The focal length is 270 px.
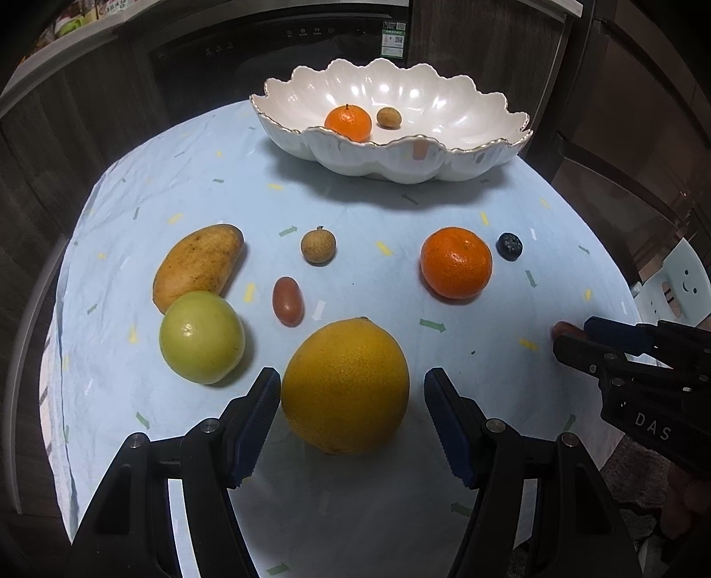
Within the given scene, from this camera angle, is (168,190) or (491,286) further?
(168,190)

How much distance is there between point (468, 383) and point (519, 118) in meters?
0.269

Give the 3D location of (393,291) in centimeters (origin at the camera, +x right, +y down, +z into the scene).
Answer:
(2.6, -0.7, 16.9)

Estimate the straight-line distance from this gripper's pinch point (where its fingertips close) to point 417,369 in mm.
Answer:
39

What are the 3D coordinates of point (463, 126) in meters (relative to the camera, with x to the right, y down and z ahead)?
(0.138, -0.218, 0.266)

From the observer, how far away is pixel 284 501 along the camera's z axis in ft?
0.352

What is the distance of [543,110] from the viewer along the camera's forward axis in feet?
1.272

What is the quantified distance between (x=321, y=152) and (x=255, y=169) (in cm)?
10.3

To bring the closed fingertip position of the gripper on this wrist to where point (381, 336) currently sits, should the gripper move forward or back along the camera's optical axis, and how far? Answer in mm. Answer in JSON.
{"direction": "back", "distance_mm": 20}

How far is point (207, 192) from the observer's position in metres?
0.220

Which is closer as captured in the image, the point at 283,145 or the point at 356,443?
the point at 356,443

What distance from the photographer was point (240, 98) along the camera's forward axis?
458 millimetres

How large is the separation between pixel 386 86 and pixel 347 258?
0.953 feet

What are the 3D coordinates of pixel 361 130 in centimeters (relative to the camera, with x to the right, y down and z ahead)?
(0.9, -16.5, 22.5)

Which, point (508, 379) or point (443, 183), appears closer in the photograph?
point (508, 379)

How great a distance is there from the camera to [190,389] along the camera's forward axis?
13.4 cm

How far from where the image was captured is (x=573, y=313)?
0.159 meters

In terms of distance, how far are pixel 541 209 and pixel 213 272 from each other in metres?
0.289

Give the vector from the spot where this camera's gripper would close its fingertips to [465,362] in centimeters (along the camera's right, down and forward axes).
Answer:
(6.5, 0.0, 1.5)

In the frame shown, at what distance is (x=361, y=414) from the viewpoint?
91 mm

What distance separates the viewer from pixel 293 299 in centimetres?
15.4

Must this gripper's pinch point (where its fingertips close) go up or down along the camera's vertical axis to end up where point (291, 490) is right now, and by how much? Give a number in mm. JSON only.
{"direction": "down", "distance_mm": 59}

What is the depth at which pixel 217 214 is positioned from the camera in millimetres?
205

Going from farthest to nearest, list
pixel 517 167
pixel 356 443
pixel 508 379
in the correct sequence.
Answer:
pixel 517 167 → pixel 508 379 → pixel 356 443

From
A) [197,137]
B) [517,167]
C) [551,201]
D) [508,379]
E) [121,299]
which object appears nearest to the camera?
[508,379]

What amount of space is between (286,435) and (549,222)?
0.911 feet

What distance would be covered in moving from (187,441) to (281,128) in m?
0.198
